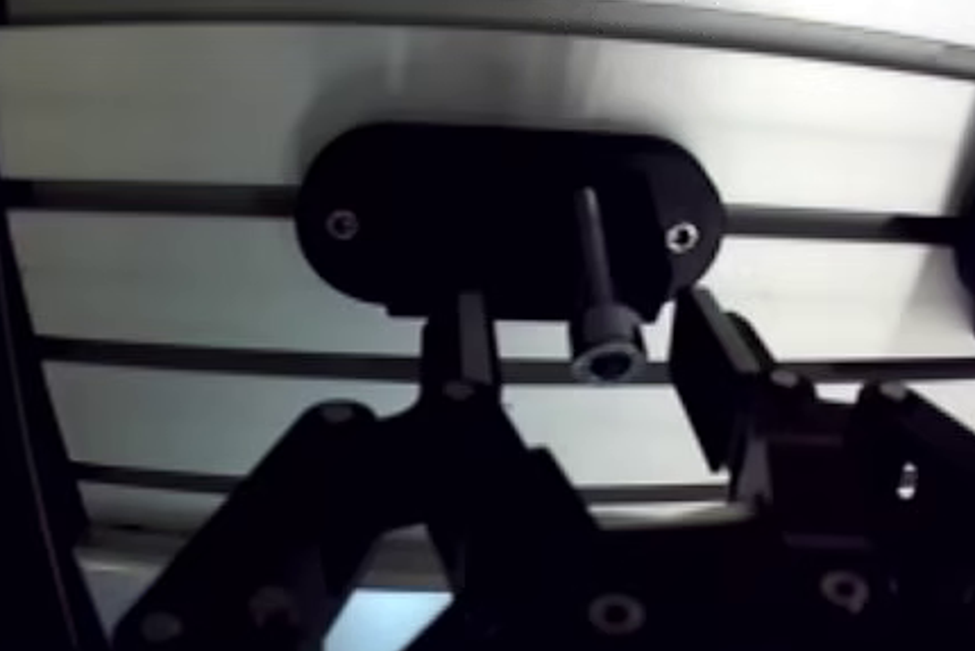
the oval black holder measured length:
0.10 meters
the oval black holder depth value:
0.20 meters
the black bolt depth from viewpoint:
0.18 meters
